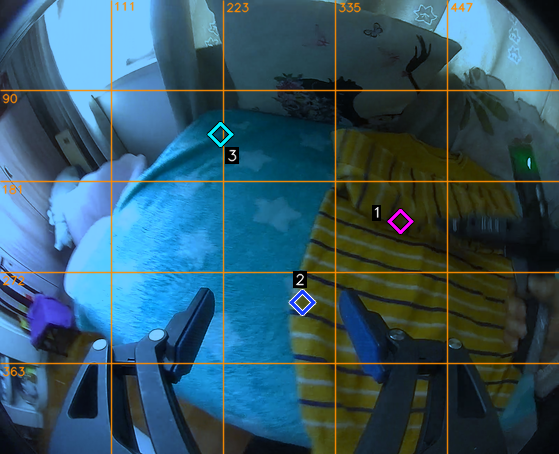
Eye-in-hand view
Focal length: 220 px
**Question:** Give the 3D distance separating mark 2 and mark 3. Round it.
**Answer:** 32 centimeters

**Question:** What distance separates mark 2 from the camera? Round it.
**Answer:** 20 centimeters

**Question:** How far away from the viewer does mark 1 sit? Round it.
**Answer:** 23 centimeters

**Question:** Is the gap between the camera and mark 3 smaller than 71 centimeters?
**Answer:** yes

